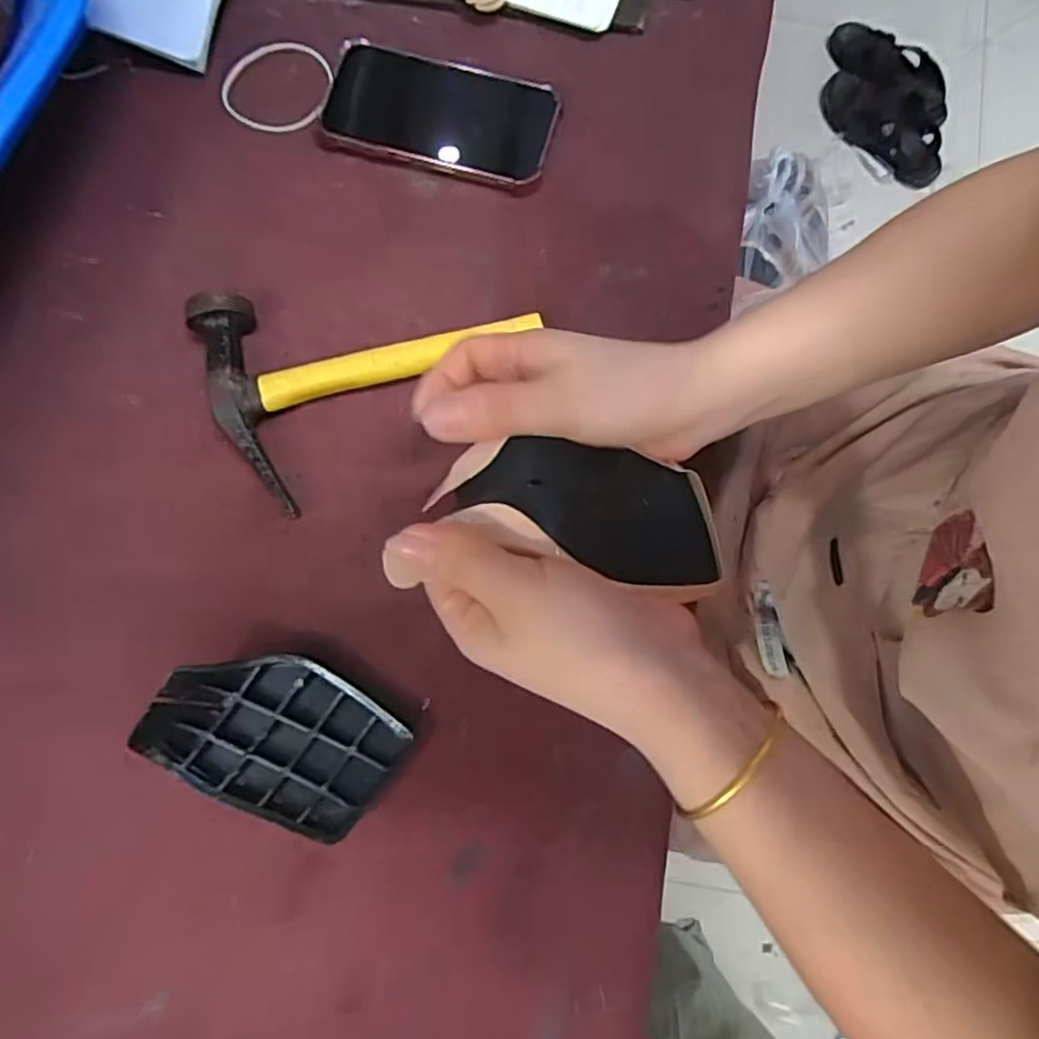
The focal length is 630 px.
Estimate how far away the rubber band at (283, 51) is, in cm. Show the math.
Edge pixels: (221, 83), (333, 83)
Physical size parallel to the image plane ≈ 7.6 cm
Size in pixels = 333 − 221 = 112 px
Depth = focal length × physical size / size in pixels = 630 × 7.6 / 112 = 42.8 cm
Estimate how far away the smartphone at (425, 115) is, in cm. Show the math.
Edge pixels: (329, 89), (550, 144)
Physical size parallel to the image plane ≈ 15.0 cm
Size in pixels = √((550 − 329)² + (144 − 89)²) = 228 px
Depth = focal length × physical size / size in pixels = 630 × 15.0 / 228 = 41.4 cm
